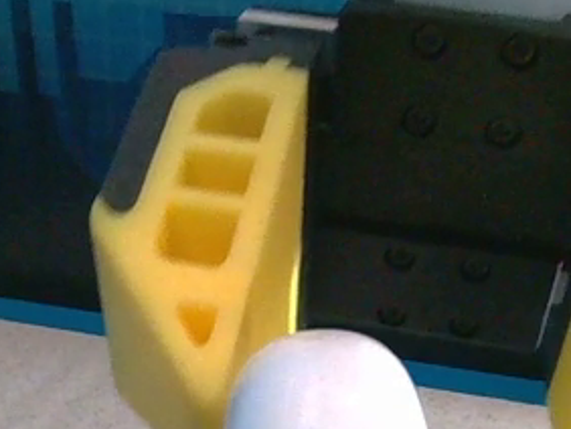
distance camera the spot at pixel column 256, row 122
Approx. 12.9 centimetres.

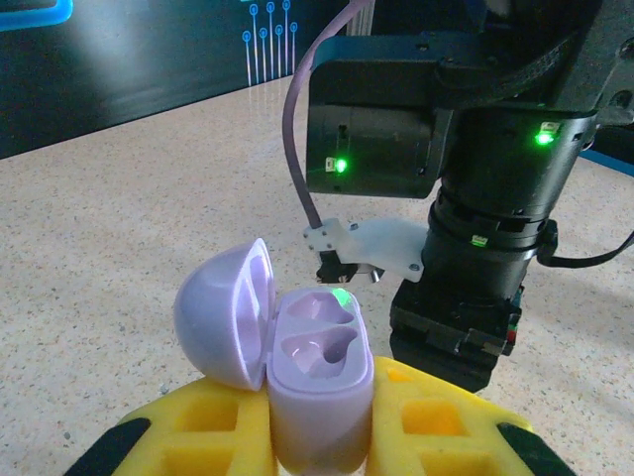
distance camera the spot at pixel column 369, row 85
Approx. 15.5 centimetres.

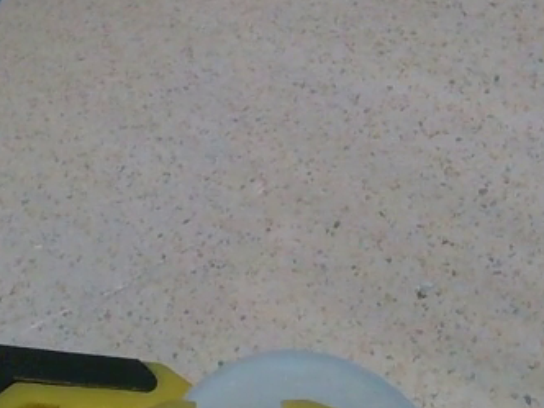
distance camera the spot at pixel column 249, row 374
Approx. 10.4 centimetres.

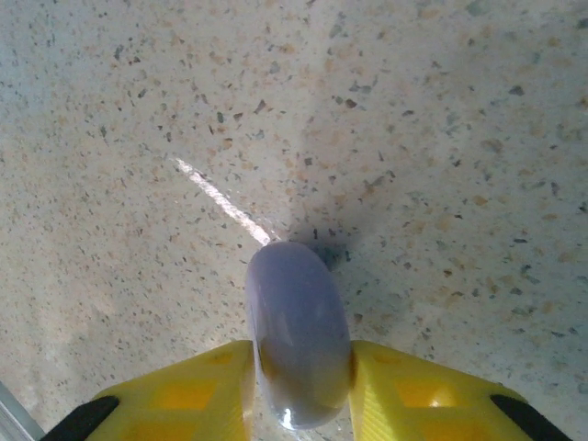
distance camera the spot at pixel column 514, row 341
Approx. 9.5 centimetres.

